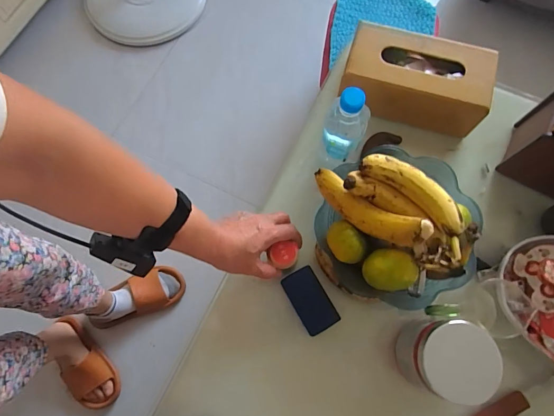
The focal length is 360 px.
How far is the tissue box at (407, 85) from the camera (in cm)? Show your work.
Edges: (345, 63), (492, 97)
Real size ~ 24.6 cm
Apparent size = sqrt((492 - 345)**2 + (97 - 63)**2) = 151 px
Distance from the camera = focal length * real size / apparent size = 360 * 24.6 / 151 = 58.6 cm
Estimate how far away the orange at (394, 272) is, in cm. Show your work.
Edges: (361, 269), (418, 269)
Real size ~ 7.4 cm
Apparent size = 418 - 361 = 57 px
Distance from the camera = focal length * real size / apparent size = 360 * 7.4 / 57 = 46.7 cm
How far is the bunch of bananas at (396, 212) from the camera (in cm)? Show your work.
Edges: (319, 168), (469, 258)
Real size ~ 22.0 cm
Apparent size = sqrt((469 - 319)**2 + (258 - 168)**2) = 175 px
Distance from the camera = focal length * real size / apparent size = 360 * 22.0 / 175 = 45.3 cm
